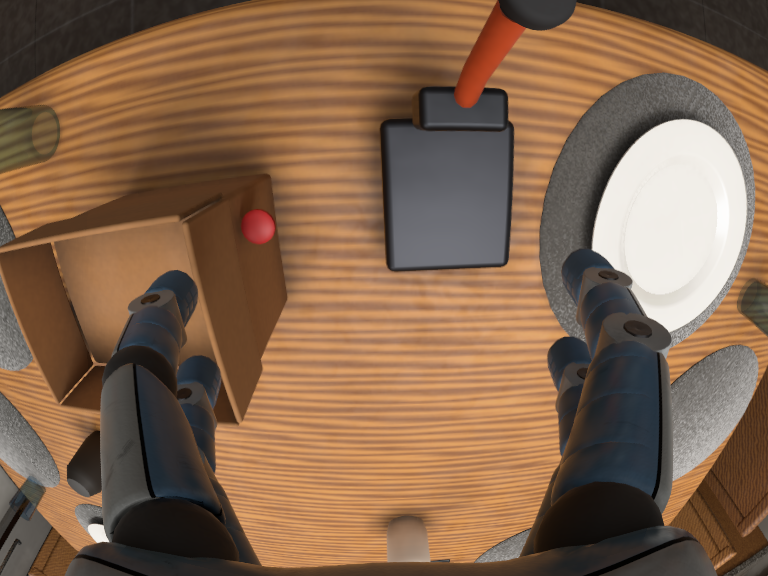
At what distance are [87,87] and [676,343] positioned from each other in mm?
787

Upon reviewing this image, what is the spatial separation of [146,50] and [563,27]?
1.309 ft

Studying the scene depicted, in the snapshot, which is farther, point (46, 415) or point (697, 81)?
point (46, 415)

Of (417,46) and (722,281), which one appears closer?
(417,46)

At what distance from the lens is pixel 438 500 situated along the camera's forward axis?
533 millimetres

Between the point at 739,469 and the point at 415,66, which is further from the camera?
the point at 739,469

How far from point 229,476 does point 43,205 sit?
46.5 centimetres

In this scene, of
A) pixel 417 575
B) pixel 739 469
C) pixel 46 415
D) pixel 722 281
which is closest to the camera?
pixel 417 575

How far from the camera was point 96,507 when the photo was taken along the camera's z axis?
586 mm

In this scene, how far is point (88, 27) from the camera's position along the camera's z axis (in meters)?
0.800

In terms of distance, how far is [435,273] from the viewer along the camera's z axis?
37.4 cm

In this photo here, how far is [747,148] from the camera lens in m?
0.303

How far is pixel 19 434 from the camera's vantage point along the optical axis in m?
0.497

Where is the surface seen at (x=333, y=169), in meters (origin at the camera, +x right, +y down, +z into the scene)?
(-0.045, -0.106, 0.330)

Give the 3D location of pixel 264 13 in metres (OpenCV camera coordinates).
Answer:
(-0.106, -0.244, 0.266)

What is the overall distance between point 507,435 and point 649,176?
0.369 m

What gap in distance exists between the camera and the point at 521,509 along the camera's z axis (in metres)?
0.561

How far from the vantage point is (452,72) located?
29.4 centimetres

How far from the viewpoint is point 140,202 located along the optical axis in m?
0.254

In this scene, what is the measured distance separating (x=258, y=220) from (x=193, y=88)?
177 millimetres

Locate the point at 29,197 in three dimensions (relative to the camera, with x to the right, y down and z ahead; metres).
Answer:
(-0.440, -0.112, 0.318)

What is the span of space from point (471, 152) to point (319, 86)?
0.144 meters

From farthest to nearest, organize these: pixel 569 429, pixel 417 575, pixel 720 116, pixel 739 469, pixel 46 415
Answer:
pixel 739 469 > pixel 46 415 > pixel 720 116 > pixel 569 429 > pixel 417 575
